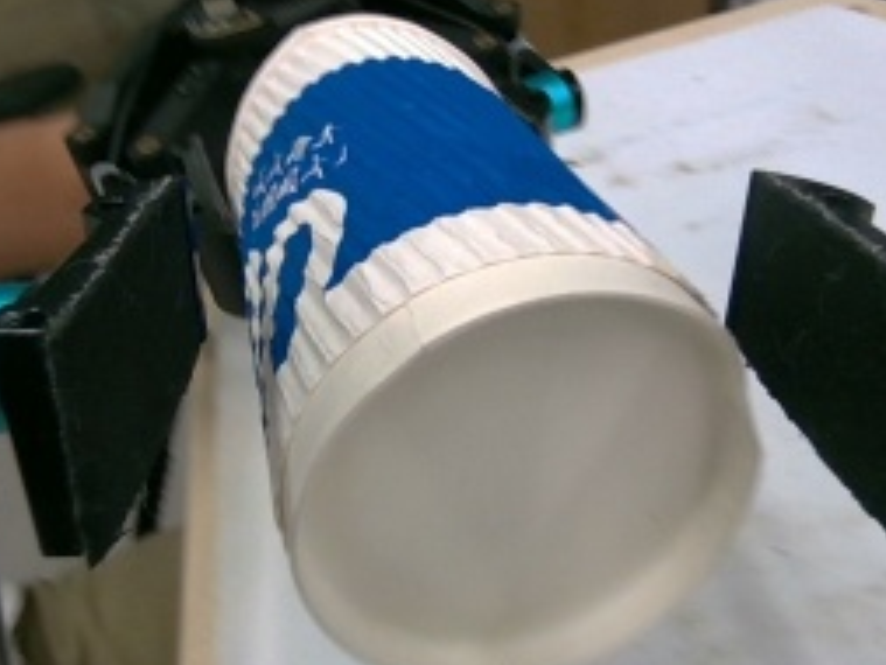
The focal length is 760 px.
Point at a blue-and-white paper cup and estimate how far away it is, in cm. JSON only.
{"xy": [502, 379], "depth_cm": 7.7}
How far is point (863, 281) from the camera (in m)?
0.078
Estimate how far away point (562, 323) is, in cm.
7.6
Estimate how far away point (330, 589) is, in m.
0.085
